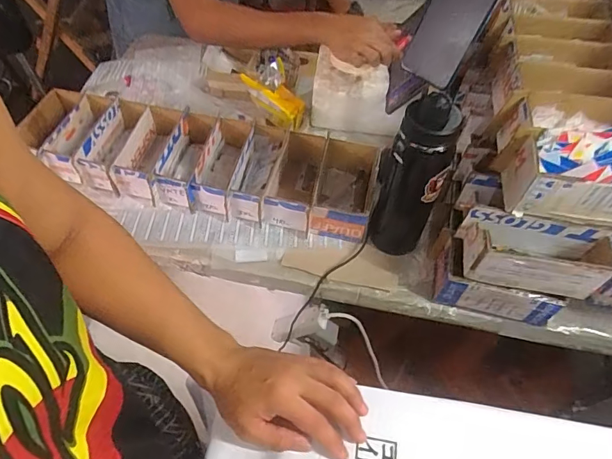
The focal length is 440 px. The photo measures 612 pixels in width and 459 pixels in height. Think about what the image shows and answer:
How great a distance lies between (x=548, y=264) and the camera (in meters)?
0.54

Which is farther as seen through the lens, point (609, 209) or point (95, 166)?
point (95, 166)

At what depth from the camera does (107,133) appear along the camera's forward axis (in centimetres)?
80.1

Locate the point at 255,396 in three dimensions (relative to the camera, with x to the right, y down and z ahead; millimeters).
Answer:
(-47, 154, 402)

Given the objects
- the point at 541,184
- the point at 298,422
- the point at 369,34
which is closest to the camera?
the point at 298,422

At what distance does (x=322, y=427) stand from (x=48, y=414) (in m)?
0.24

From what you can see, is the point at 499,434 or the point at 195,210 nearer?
the point at 499,434

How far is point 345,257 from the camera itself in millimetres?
700

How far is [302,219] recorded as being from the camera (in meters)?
0.69

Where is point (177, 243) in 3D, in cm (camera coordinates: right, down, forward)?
(-21.2, 2.4, 70.8)

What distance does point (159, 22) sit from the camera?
1164 mm

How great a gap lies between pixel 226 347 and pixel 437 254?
0.39 meters

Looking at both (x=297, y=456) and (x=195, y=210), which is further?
(x=195, y=210)

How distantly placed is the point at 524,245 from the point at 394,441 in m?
0.34

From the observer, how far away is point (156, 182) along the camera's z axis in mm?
706

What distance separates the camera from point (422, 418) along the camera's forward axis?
43.6cm

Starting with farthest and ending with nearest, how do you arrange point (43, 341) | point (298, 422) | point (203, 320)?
point (203, 320) > point (298, 422) > point (43, 341)

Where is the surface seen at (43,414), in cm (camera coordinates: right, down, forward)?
(-14.2, 9.9, 22.9)

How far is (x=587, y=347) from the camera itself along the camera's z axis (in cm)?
66.5

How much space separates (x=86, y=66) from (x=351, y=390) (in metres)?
2.01

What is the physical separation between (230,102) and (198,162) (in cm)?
26.3

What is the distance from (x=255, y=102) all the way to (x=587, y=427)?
0.73 meters

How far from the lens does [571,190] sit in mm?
502
